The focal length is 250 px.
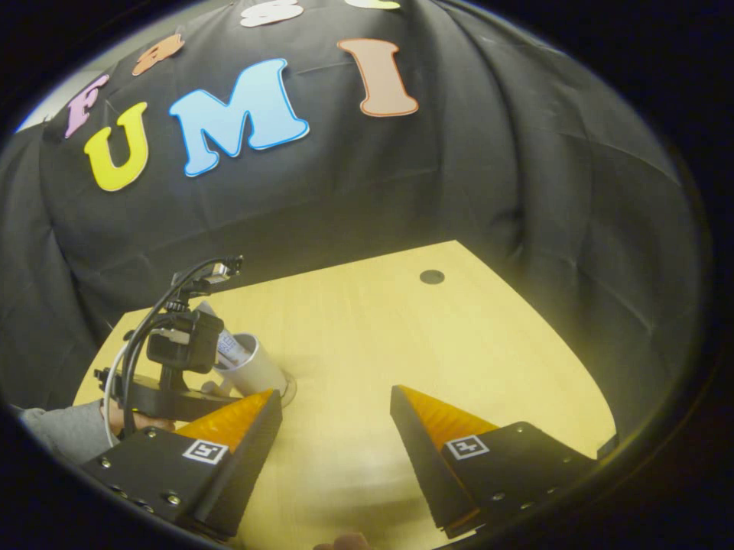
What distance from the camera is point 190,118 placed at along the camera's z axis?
40.0 centimetres

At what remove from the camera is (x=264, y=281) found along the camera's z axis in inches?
27.17

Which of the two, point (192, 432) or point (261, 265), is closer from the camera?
point (192, 432)

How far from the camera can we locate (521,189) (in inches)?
22.09

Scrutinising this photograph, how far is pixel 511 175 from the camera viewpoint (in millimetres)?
550

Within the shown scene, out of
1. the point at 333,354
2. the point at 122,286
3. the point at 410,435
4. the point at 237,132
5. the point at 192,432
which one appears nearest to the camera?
the point at 192,432

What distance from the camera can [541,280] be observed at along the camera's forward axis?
1.919 feet

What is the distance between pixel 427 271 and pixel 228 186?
0.555 meters

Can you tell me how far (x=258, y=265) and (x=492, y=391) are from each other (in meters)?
0.656

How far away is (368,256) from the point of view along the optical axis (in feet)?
2.252

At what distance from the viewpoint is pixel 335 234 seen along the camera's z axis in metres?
0.637

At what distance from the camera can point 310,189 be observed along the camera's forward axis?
0.564 m

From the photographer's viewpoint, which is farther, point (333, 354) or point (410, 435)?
point (333, 354)

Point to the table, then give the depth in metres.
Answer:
(381,336), 0.401 metres

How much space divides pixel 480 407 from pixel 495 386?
0.042 meters

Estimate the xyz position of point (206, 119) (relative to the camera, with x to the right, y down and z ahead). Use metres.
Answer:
(-0.398, -0.475, 0.414)

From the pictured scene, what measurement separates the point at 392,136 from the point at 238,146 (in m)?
0.383

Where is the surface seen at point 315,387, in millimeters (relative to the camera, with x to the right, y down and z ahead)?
(-71, 187, 319)
